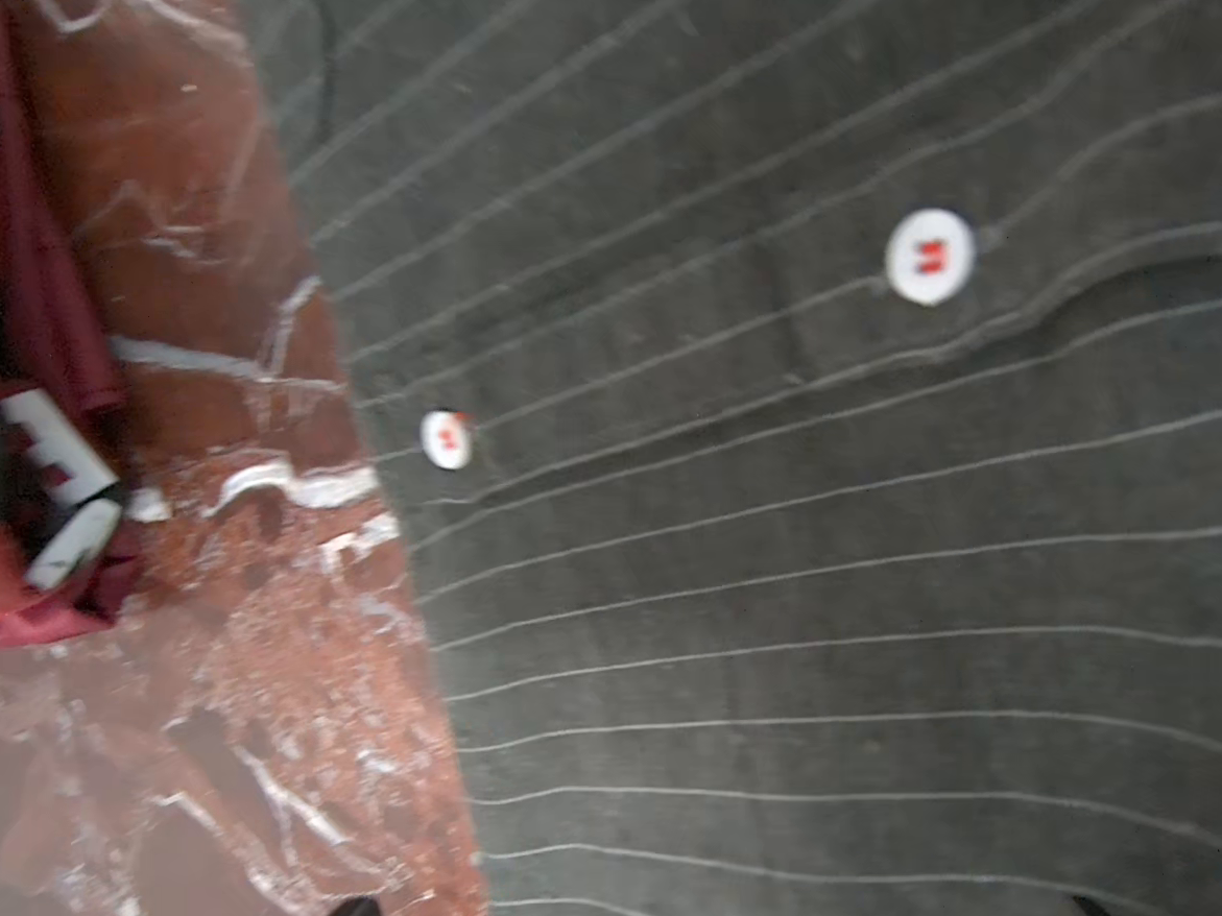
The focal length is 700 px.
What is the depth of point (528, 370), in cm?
14.4
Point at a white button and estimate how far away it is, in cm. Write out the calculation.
Position in the image: (927, 264)
Opposite edges: (888, 246), (971, 267)
Apparent size = sqrt((971 - 888)^2 + (267 - 246)^2) = 86 px
Physical size: about 1.3 cm
Depth = focal length * physical size / apparent size = 700 * 1.3 / 86 = 10.6 cm
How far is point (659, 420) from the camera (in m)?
0.14
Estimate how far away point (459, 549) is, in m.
0.17
